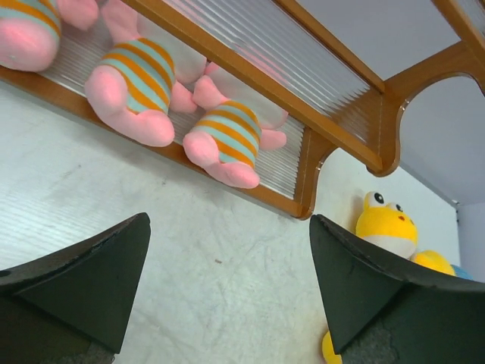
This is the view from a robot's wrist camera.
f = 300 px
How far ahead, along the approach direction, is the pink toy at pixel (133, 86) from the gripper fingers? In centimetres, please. Approx. 16.3 cm
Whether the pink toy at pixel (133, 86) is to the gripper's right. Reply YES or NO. NO
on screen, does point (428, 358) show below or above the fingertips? Below
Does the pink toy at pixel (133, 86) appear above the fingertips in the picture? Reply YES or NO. YES
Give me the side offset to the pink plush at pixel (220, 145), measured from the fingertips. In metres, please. 0.020 m to the left
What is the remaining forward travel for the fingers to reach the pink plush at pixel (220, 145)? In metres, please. Approx. 0.160 m
